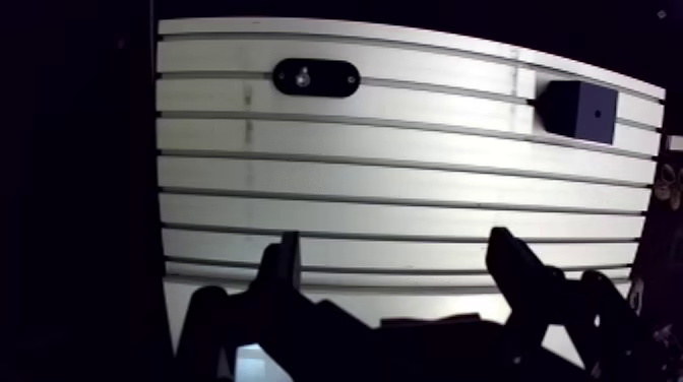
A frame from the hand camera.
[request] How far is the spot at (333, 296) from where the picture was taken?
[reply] ~520mm
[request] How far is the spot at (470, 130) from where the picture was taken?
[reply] ~486mm
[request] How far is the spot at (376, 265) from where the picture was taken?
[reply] ~524mm
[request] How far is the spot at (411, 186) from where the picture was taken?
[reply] ~498mm
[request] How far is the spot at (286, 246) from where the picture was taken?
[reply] ~151mm
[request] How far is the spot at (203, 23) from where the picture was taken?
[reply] ~435mm
